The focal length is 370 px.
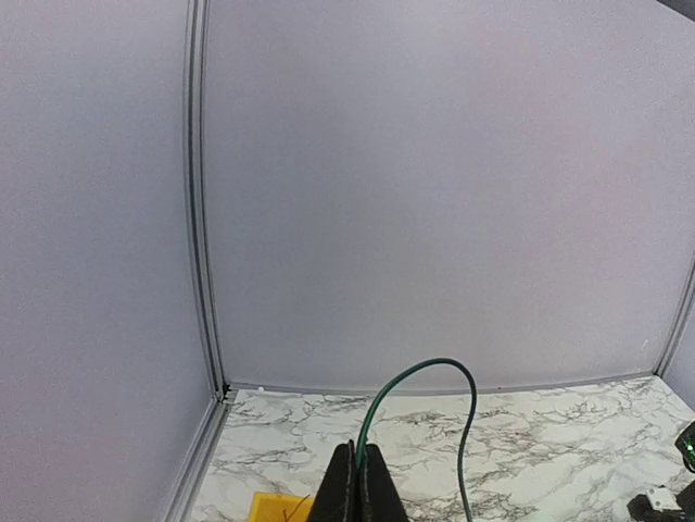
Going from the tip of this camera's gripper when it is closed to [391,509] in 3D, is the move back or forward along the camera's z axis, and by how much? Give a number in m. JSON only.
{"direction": "back", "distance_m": 0.032}

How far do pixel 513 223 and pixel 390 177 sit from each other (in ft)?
0.83

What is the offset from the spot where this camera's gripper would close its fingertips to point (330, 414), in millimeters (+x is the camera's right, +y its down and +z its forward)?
(-48, 238, 595)

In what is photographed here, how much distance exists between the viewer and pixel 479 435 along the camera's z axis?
63.0 centimetres

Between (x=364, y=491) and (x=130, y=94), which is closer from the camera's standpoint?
(x=364, y=491)

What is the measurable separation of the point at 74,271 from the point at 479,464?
0.68 metres

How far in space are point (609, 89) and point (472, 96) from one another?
0.31 m

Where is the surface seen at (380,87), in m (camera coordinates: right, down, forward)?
(0.044, -0.304, 0.567)

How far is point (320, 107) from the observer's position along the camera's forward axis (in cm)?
57.7

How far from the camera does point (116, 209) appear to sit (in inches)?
15.71

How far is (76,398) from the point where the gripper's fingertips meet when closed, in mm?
395

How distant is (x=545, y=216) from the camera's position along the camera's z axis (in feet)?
2.12

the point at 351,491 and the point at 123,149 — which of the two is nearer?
the point at 351,491

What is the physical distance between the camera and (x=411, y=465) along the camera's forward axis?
22.27 inches

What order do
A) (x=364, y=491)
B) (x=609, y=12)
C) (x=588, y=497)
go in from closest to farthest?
(x=364, y=491)
(x=588, y=497)
(x=609, y=12)

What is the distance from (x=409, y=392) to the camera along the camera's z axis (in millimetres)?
763

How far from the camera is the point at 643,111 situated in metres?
0.56

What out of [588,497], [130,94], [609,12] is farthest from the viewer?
[609,12]

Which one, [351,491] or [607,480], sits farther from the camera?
[607,480]

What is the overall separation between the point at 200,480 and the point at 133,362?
0.24 m

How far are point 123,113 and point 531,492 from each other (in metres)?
0.84

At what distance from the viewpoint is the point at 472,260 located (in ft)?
2.21

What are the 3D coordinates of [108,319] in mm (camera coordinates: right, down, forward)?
(-310, 64, 387)

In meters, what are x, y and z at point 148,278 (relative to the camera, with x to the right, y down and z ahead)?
(-0.308, 0.016, 0.489)

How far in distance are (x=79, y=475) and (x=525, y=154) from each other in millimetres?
835

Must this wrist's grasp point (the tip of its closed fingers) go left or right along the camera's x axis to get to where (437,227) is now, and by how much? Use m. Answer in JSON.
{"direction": "right", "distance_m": 0.149}

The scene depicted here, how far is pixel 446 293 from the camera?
0.70m
